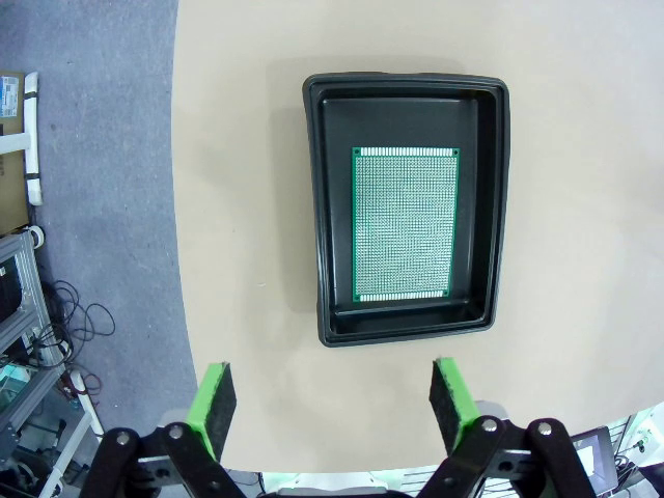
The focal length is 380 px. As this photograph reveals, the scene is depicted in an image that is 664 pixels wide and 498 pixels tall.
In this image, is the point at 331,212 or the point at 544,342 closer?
the point at 331,212

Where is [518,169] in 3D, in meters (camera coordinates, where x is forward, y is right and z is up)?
(0.266, 0.147, 0.066)

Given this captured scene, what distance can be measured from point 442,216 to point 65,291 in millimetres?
1467

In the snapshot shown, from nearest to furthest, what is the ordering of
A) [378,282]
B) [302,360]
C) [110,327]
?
[378,282], [302,360], [110,327]

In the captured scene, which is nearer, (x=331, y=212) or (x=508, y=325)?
(x=331, y=212)

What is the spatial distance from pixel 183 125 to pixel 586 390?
504 mm

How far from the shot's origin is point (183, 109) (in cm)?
23.7

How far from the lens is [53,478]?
0.994 meters

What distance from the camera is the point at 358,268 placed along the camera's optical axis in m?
0.283

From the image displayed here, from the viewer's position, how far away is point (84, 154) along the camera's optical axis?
1032 mm

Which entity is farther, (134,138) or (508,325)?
(134,138)

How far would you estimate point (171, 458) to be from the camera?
0.089m

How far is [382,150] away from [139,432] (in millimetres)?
1791

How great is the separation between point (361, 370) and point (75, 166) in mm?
1226

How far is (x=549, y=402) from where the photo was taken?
1.171ft

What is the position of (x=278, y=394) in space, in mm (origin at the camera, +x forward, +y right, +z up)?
(323, -49, -129)

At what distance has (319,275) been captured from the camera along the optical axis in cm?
24.7

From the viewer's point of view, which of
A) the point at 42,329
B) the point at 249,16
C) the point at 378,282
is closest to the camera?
the point at 249,16

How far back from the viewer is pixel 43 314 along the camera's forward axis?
1.074 meters

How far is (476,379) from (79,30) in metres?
1.426

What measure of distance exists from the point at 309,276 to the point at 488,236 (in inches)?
5.42

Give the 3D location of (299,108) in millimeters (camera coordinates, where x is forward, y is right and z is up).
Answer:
(243, -22, 99)

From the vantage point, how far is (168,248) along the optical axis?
46.10 inches
